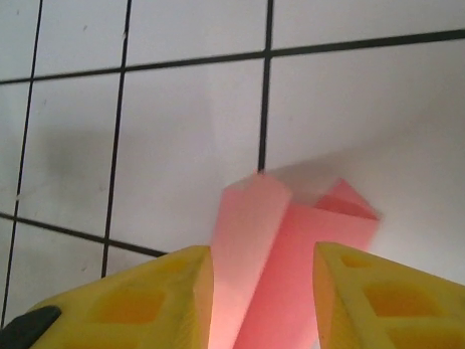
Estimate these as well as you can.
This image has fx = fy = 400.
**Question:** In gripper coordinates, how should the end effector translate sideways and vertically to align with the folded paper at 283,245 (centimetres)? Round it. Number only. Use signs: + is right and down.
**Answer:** [1, 5]

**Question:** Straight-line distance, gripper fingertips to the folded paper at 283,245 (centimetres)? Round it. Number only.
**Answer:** 8

